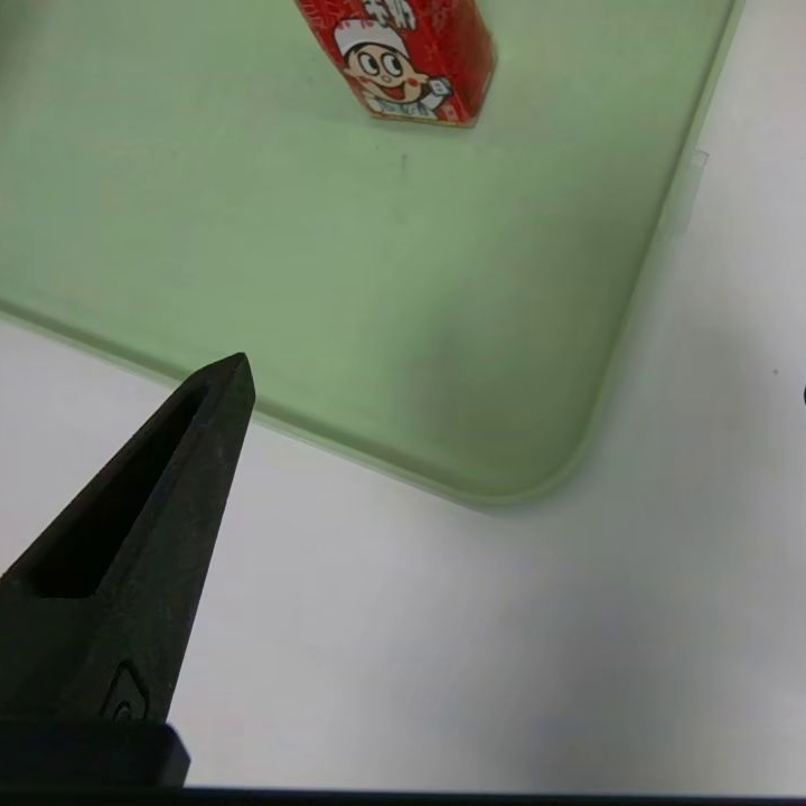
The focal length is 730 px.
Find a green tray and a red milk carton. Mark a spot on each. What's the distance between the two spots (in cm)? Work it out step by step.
Green tray: at (162, 199), depth ~ 32.9 cm
Red milk carton: at (406, 46), depth ~ 24.5 cm
Difference across the image ~ 12.1 cm
Depth difference = 32.9 - 24.5 = 8.4 cm
Total distance = sqrt(difference across the image**2 + depth difference**2) = sqrt(12.1**2 + 8.4**2) = 14.7 cm
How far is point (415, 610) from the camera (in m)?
0.26
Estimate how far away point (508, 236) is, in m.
0.27
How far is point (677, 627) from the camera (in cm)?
22.9
